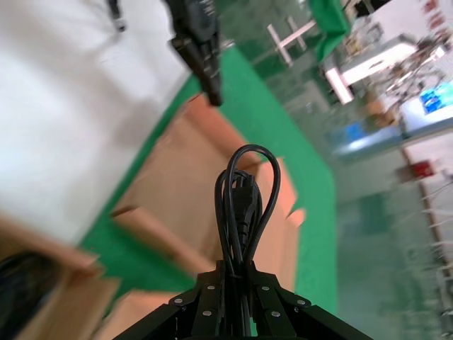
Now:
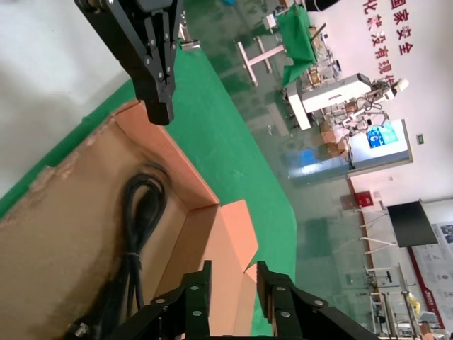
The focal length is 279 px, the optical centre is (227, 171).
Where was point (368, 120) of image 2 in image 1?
[420, 83]
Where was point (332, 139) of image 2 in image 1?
[379, 109]
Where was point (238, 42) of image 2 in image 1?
[268, 25]
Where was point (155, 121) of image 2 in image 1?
[214, 103]
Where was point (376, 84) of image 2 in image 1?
[422, 44]
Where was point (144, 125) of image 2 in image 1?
[206, 107]
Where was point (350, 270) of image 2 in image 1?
[412, 246]
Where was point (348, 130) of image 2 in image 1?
[397, 97]
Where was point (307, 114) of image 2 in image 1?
[347, 87]
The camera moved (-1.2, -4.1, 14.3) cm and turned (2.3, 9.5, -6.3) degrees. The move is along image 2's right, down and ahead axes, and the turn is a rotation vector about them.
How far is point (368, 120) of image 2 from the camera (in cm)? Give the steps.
Match in image 1: (420, 83)
Lens distortion: small
Corrected for the turn = (420, 83) rotated by (-2.3, -9.5, 6.3) degrees = (363, 120)
Disparity in x = 363 − 368 = -5 px, too small to triangulate
Depth ≈ 591.5 cm
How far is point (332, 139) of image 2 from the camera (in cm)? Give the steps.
Match in image 1: (379, 109)
Lens distortion: small
Corrected for the turn = (379, 109) rotated by (-2.3, -9.5, 6.3) degrees = (327, 138)
Disparity in x = 327 − 332 = -5 px, too small to triangulate
Depth ≈ 569.4 cm
